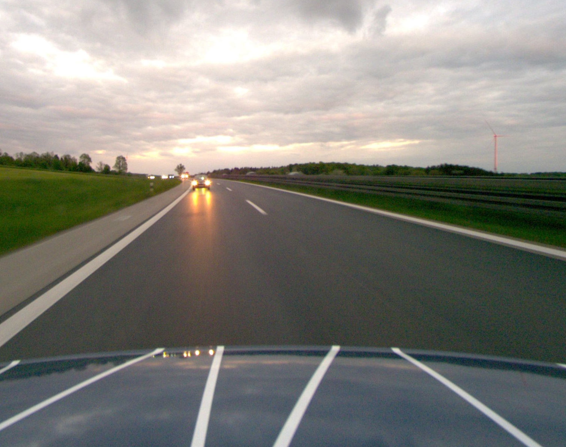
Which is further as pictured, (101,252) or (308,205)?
(308,205)

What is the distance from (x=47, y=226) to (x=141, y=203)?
10.0 metres

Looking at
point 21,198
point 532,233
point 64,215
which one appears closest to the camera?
point 532,233

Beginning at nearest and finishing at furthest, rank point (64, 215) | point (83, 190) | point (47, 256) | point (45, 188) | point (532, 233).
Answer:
point (47, 256) < point (532, 233) < point (64, 215) < point (45, 188) < point (83, 190)

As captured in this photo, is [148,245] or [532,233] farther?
[532,233]

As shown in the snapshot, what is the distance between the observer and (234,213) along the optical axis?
13.8 m

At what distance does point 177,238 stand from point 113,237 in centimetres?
183

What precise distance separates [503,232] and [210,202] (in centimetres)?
1346

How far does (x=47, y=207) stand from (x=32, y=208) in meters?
1.30

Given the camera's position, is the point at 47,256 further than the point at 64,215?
No

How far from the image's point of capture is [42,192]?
15.5 m

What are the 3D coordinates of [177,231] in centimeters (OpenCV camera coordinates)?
(-311, 26, 963)

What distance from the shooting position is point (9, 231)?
7224 millimetres

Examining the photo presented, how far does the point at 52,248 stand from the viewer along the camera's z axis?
7399 millimetres

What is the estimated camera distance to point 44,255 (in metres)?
6.62

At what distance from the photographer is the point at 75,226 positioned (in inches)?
392

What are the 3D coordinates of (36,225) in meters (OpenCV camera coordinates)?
(-6.85, 0.11, 8.46)

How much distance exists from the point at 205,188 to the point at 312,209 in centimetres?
1948

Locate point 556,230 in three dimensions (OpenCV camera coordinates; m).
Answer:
(5.79, 0.04, 8.80)

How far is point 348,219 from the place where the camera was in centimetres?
1186

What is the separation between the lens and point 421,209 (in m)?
12.4

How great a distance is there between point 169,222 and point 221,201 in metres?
8.34

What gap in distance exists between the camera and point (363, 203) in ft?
52.8
